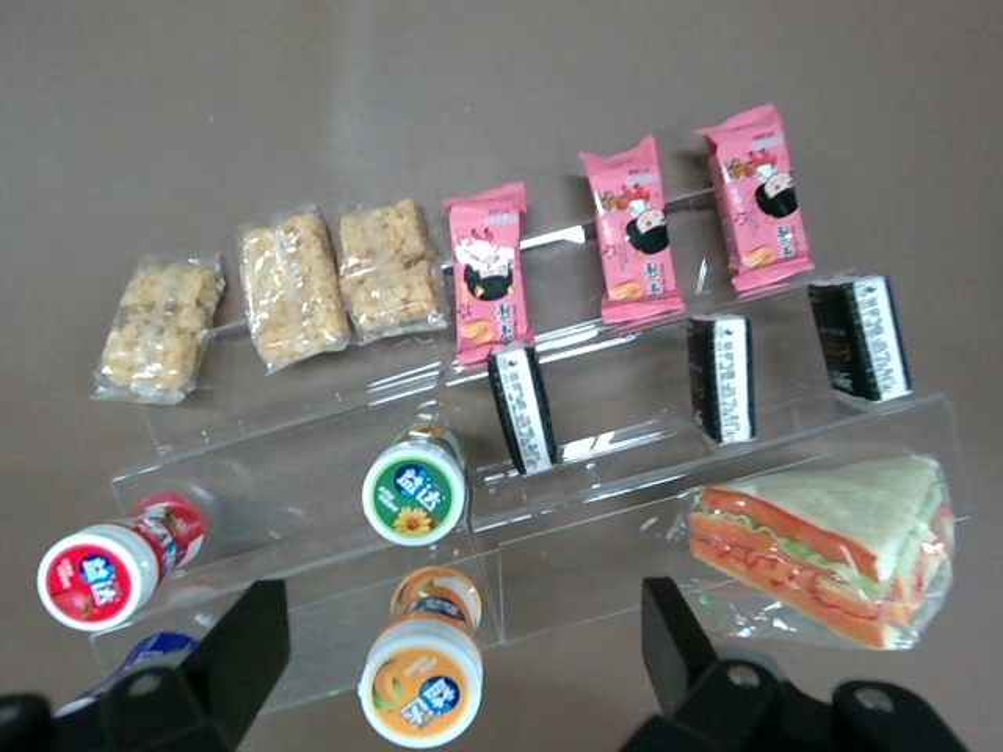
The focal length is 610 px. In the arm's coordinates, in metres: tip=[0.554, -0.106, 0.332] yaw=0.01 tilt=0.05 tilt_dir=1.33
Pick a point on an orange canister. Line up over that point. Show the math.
Orange canister: at (420, 686)
Going straight down, the gripper lands at: (493, 410)
Offset right in the picture: about -0.030 m
Offset up in the picture: about -0.093 m
Picture right, in the arm's axes = (cos(yaw), sin(yaw)) = (cos(0.01), sin(0.01)) = (1.000, 0.010)
Picture up, in the arm's axes = (-sin(yaw), cos(yaw)) = (-0.010, 1.000)
Move = offset right * picture right + offset up * picture up = -0.030 * (1.000, 0.010) + (-0.093) * (-0.010, 1.000) = (-0.029, -0.093) m
New position = tip + move = (0.554, -0.106) + (-0.029, -0.093) = (0.525, -0.199) m
Length of the move = sqrt((-0.029)^2 + (-0.093)^2) = 0.097 m
Already lined up (within 0.02 m)? 0.097 >= 0.02, so no
